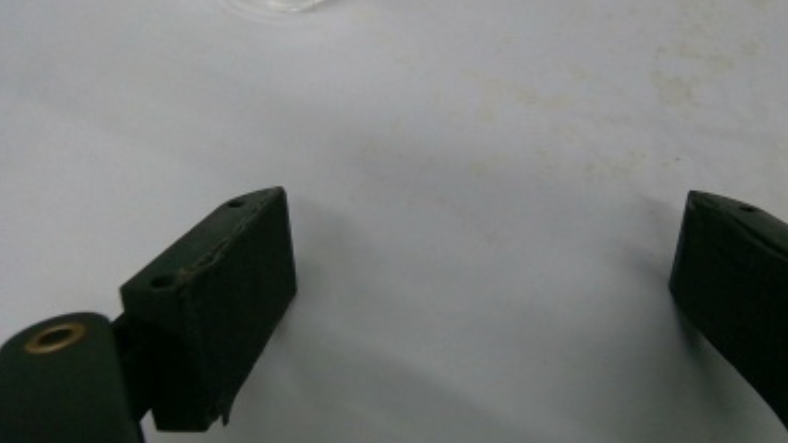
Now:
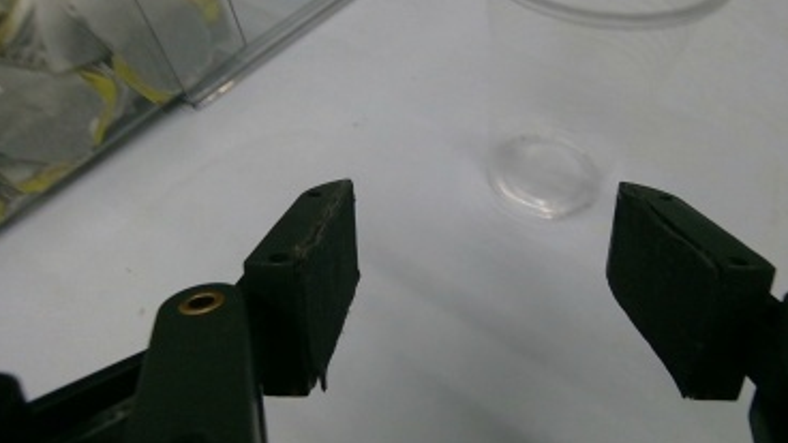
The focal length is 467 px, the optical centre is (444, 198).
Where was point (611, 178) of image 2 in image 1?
out of view
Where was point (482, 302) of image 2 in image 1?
[189, 123]
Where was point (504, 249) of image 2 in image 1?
[228, 55]
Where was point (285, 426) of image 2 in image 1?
out of view
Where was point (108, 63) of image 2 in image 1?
out of view
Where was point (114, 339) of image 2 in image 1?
out of view
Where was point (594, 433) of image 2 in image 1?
[320, 258]
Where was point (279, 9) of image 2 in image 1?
out of view
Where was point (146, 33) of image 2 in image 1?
out of view
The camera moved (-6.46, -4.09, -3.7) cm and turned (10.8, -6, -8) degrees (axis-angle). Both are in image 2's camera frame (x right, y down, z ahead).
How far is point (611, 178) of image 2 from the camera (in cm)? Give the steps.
Same point in image 1: out of view, so can't triangulate
Estimated depth ≈ 20.1 cm
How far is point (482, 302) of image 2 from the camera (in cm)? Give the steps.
Same point in image 1: (189, 123)
Lens distortion: small
Corrected for the turn = (189, 123) rotated by (-10.8, 6, 8) degrees = (259, 184)
Parallax in x = 259 − 482 = -223 px
Pixels from centre = 259 − 444 = -185 px
Depth = (focal length × move right − pixels from centre × move ahead) ÷ parallax = (467 × (-6.46) − (-185) × (-3.7)) ÷ (-223) = (-3016.82 − 684.5) ÷ (-223) = -3701.32 ÷ (-223) = 16.6 cm
